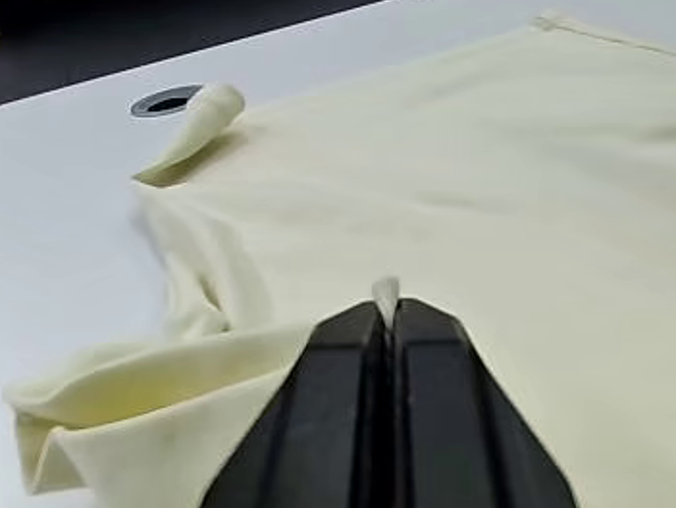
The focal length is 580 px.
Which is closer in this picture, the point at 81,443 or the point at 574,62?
the point at 81,443

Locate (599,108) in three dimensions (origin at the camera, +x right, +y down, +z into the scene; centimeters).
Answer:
(15.0, -8.4, 32.4)

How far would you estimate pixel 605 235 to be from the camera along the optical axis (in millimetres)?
216

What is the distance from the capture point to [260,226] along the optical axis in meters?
0.281

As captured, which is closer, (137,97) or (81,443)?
(81,443)

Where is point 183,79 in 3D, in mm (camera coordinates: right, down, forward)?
(-131, -151, 556)

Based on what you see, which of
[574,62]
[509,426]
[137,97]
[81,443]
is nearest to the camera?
[509,426]

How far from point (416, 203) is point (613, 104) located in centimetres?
14.9

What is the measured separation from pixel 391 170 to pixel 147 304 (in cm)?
13.8

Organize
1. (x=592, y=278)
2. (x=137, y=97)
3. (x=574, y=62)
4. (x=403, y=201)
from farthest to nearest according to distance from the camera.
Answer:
(x=137, y=97) > (x=574, y=62) > (x=403, y=201) > (x=592, y=278)

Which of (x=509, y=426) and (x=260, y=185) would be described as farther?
(x=260, y=185)

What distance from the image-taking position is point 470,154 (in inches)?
12.11

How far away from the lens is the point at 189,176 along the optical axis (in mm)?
355

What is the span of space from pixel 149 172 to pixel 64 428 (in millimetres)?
235

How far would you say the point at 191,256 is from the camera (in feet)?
0.867

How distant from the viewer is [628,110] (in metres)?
0.314

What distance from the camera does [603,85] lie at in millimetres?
354

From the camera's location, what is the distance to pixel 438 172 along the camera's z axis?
0.296m

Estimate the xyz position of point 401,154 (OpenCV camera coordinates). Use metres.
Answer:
(0.036, -0.055, 0.327)

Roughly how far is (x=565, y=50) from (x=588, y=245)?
26.6 centimetres

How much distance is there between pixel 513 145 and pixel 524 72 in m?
0.124

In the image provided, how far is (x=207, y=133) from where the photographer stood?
1.262ft

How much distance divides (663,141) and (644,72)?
0.112 m
